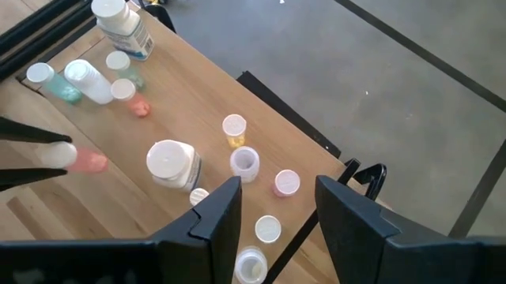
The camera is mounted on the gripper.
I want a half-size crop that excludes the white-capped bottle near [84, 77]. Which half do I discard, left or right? left
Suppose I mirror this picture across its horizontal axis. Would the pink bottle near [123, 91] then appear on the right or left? left
